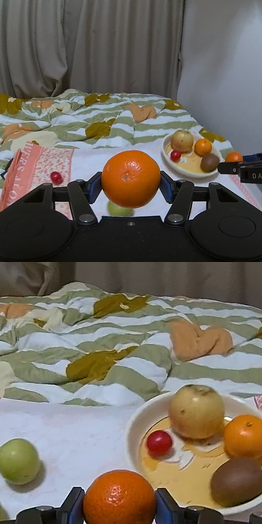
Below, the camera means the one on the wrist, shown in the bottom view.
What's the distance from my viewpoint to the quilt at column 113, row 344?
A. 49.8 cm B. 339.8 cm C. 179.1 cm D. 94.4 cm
D
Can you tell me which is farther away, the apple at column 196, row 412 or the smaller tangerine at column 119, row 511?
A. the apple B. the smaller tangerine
A
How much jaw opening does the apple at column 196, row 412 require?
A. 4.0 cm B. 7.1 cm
B
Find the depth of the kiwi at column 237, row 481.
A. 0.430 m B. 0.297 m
B
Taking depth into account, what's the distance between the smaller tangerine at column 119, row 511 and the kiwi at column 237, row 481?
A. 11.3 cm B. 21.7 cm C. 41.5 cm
B
